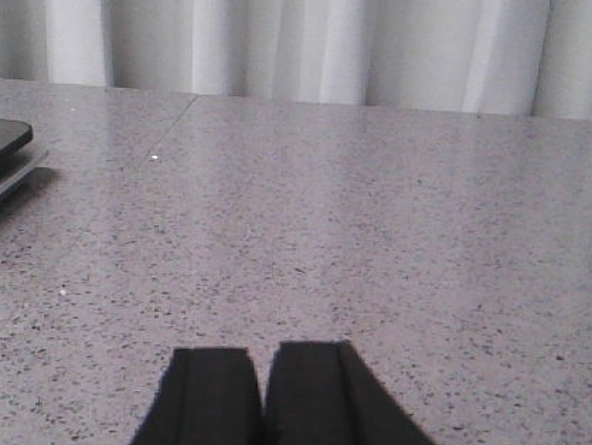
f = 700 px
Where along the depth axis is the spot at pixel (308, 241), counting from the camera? approximately 399 millimeters
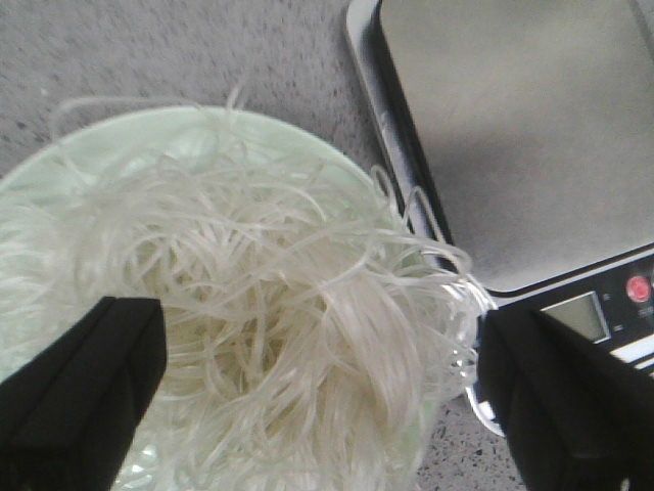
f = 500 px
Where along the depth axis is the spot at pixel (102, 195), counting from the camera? approximately 190 millimeters
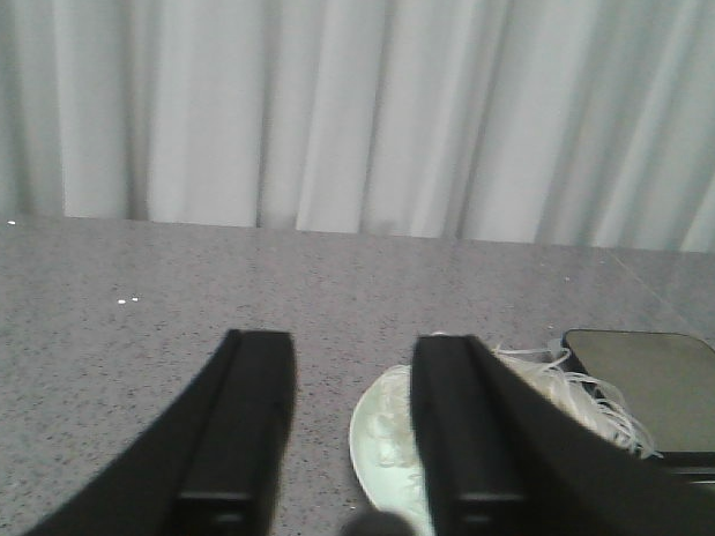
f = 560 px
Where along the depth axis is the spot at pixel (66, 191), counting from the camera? approximately 675 millimeters
